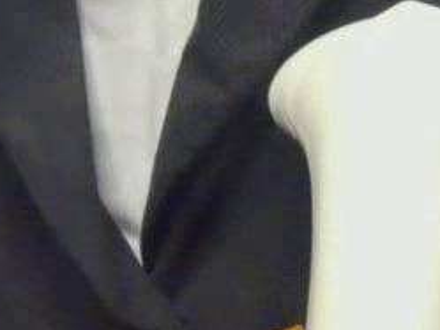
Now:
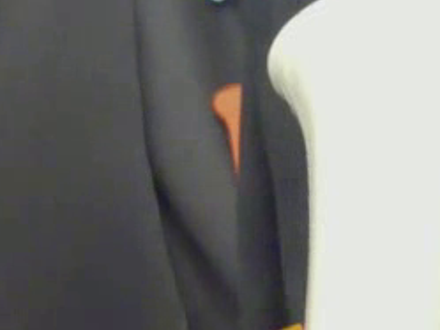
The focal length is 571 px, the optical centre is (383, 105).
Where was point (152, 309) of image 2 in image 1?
out of view
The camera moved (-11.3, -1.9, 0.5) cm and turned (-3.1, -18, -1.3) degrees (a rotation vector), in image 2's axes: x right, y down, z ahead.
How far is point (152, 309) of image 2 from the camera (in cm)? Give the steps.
Same point in image 1: out of view, so can't triangulate
Depth by eye ≈ 91.7 cm
